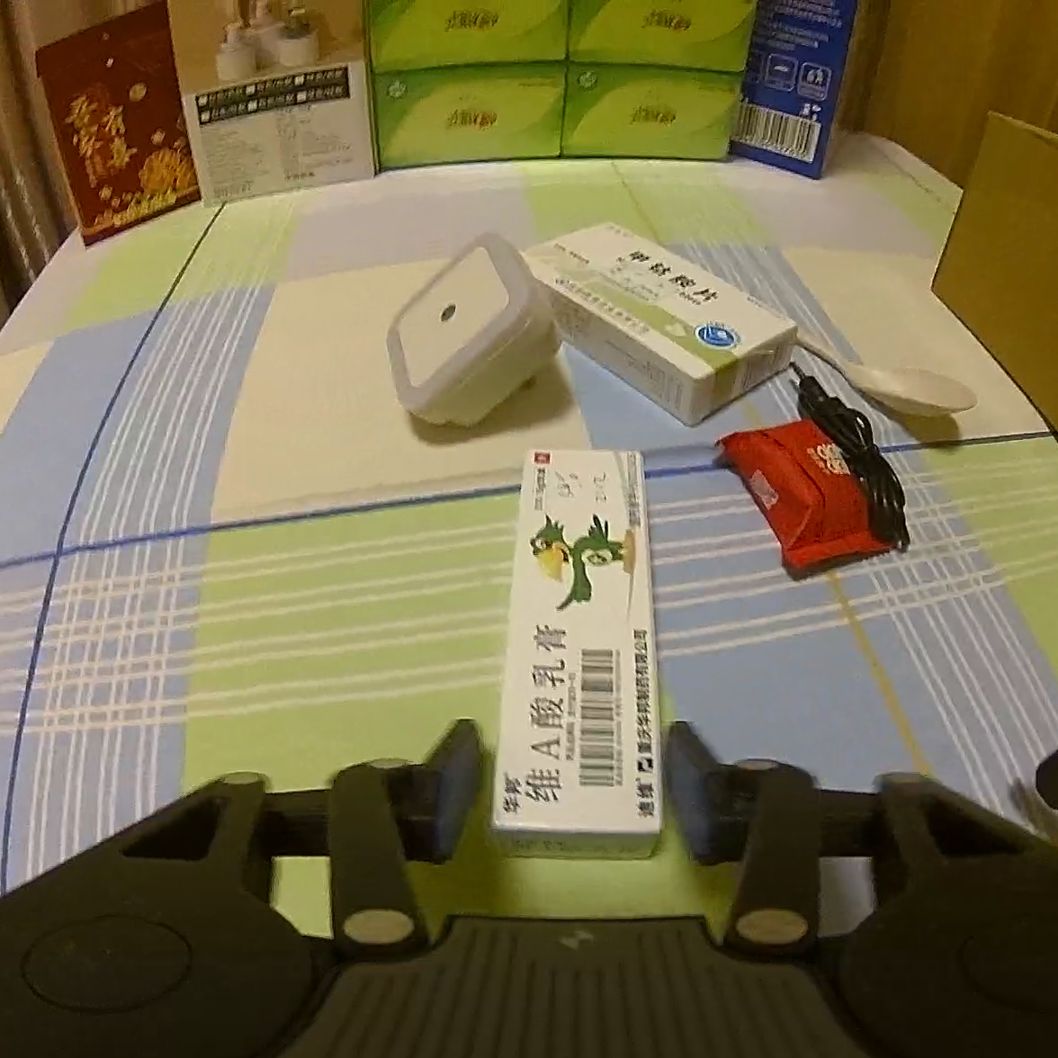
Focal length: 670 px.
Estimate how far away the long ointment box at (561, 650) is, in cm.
16.1
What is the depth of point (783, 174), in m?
0.444
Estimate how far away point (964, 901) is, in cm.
5.8
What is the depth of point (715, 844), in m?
0.100
